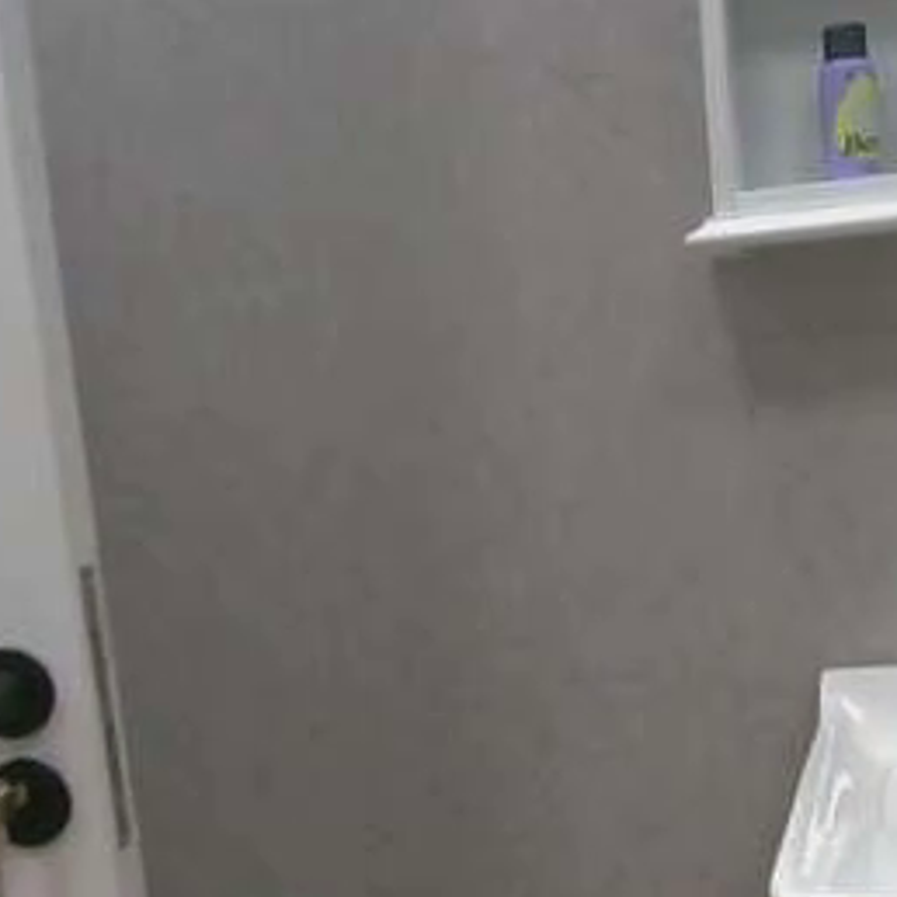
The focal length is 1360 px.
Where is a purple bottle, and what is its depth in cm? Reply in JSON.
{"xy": [850, 78], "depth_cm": 105.3}
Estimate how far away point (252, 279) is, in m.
1.28
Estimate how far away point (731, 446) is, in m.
1.20
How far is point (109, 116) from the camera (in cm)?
129.0
